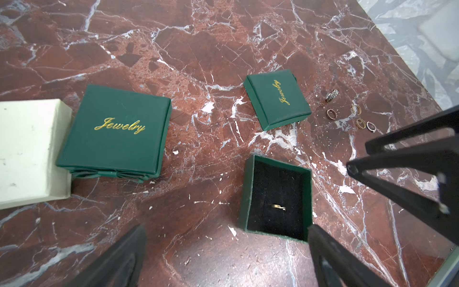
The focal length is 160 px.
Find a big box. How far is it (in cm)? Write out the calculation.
Location: (114, 129)
Endpoints: (106, 176), (122, 90)
Apparent size = √((122 − 106)² + (176 − 90)²) = 87 px
Actual size ≈ 8.8 cm
Depth = focal length × actual size / apparent size = 160 × 8.8 / 87 = 16.2 cm
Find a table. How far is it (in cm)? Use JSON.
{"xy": [198, 49], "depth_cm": 27.1}
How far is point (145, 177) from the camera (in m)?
0.163
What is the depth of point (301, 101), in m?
0.260
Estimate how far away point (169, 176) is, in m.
0.194
